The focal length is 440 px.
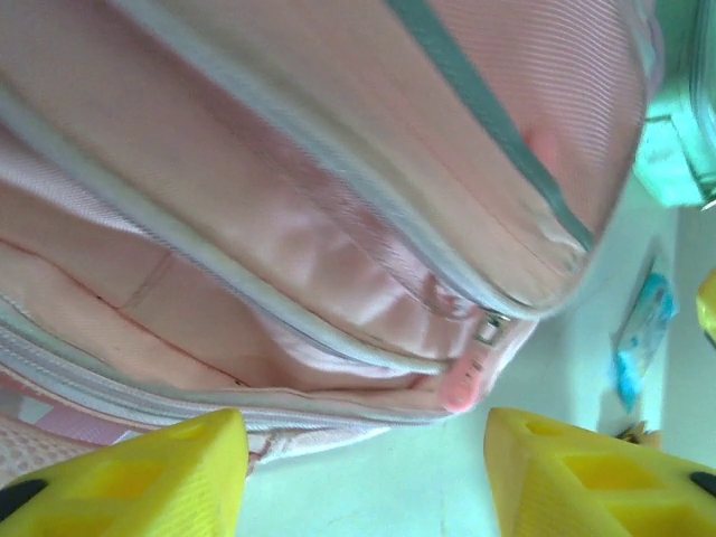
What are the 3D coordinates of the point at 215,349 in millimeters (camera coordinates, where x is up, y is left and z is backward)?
(-27, 48, -146)

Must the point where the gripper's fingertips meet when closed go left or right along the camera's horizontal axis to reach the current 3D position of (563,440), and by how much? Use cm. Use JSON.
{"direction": "right", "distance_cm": 3.3}

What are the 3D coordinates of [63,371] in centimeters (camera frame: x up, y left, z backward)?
(-2.8, 8.0, -11.8)

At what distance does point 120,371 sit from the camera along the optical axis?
127mm

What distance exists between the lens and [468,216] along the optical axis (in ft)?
0.442

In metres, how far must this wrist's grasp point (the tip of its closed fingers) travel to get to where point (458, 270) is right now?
0.057

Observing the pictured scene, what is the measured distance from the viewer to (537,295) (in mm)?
146

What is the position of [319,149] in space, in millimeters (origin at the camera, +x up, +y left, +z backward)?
(31, 10, -115)

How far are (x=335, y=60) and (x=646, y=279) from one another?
549 millimetres

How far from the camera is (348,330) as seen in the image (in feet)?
0.449

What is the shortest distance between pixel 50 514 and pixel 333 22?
0.116 m

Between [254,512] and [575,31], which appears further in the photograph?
[254,512]

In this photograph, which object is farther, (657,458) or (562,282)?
(562,282)

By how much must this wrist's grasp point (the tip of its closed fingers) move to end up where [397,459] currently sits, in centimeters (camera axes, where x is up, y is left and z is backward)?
(-9.0, -2.4, -19.2)

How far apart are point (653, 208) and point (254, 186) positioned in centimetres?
57.6

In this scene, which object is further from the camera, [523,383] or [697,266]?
[697,266]

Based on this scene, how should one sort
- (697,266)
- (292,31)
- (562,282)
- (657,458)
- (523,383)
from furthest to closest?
(697,266) > (523,383) > (562,282) > (292,31) > (657,458)

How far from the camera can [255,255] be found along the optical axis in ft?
0.393

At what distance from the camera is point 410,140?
0.418 ft

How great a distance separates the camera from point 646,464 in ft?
0.217

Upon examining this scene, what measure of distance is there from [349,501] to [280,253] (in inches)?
7.91

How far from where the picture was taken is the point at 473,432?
334 millimetres

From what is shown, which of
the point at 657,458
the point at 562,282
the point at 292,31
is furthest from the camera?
the point at 562,282

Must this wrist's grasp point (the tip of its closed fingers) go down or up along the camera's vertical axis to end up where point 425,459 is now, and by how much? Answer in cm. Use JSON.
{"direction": "down", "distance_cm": 9.7}

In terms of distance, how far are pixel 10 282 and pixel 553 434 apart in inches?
5.06

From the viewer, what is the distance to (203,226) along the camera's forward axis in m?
0.113

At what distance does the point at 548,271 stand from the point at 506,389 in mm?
235
